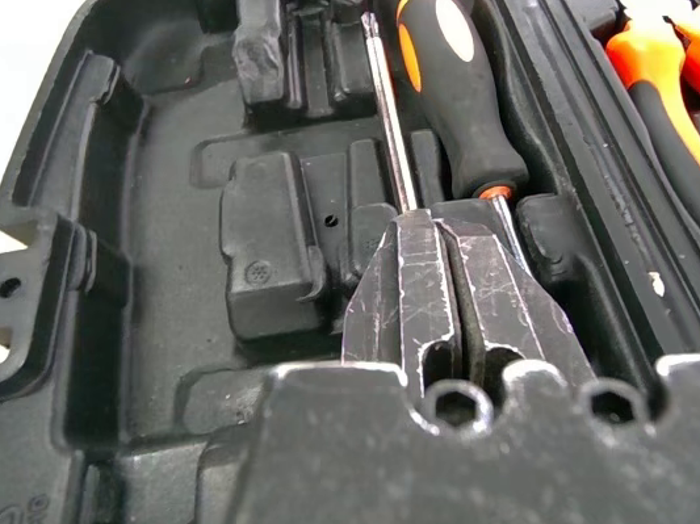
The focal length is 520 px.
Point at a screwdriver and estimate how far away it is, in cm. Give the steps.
Pixel: (460, 100)
Edge pixels: (437, 133), (498, 111)
Size in the image = sqrt((498 - 437)**2 + (133 - 111)**2) = 65 px
Real size ~ 1.8 cm
Depth = focal length * real size / size in the image = 520 * 1.8 / 65 = 14.4 cm
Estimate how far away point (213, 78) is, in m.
0.18
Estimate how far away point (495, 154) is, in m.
0.13
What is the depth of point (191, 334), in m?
0.13
